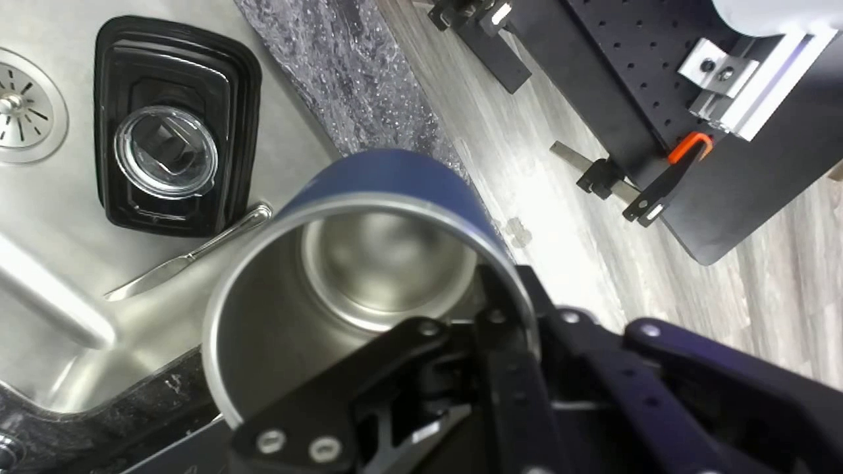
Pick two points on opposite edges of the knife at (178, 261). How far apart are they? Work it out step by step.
Real size: about 22.4 cm
Edges: (112, 301), (270, 208)
Size in pixels = sqrt((270 - 112)^2 + (301 - 208)^2) = 183 px
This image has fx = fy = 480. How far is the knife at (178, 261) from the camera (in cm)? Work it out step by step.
Depth = focal length * real size / size in pixels = 480 * 22.4 / 183 = 58.8 cm
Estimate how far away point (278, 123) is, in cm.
52.2
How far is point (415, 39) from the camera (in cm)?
121.7
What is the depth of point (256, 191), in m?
0.556
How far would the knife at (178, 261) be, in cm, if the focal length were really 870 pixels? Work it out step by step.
Depth = focal length * real size / size in pixels = 870 * 22.4 / 183 = 106.5 cm
